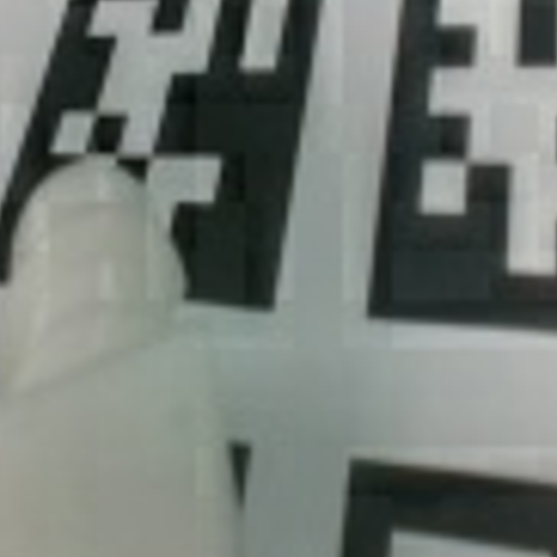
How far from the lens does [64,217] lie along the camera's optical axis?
0.11m

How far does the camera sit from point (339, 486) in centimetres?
12.0

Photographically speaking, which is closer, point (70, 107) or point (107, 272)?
point (107, 272)

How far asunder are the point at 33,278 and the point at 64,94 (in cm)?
5.7

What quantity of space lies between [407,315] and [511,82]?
3.0cm

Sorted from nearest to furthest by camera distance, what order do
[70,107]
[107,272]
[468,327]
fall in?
1. [107,272]
2. [468,327]
3. [70,107]

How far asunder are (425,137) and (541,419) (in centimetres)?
3.4

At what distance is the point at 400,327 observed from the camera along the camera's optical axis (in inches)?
5.09

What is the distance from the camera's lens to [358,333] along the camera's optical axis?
130 mm

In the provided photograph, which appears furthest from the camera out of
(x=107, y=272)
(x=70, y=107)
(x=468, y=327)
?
(x=70, y=107)

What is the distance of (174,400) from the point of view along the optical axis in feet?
0.30

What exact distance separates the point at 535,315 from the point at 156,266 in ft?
0.16

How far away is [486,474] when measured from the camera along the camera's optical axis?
11.8cm

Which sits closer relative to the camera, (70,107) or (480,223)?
(480,223)

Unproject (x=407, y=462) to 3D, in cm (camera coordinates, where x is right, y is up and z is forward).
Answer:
(1.6, -1.3, 12.0)

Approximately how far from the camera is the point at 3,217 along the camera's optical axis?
151 millimetres

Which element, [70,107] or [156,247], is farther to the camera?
[70,107]

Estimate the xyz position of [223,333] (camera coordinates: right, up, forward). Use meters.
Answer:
(-0.008, -0.004, 0.134)

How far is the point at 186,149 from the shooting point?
0.15 metres

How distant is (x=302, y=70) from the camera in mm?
155

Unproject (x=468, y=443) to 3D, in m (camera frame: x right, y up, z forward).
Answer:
(0.023, -0.011, 0.120)
